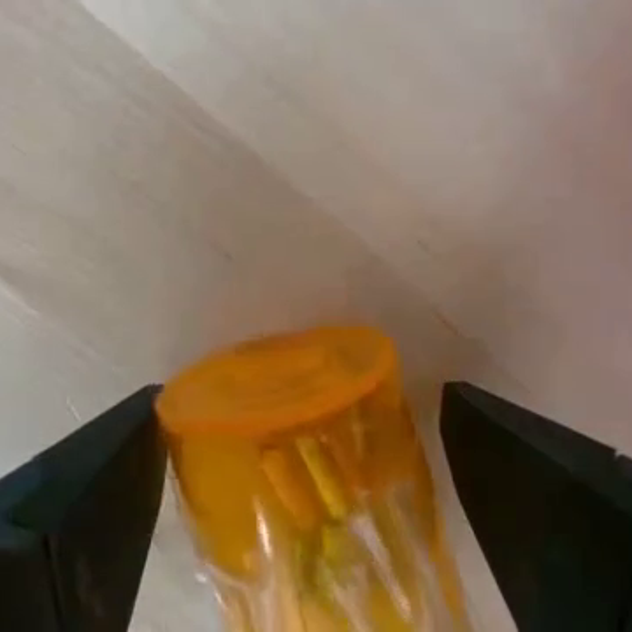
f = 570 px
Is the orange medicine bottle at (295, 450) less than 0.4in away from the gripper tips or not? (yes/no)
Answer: no
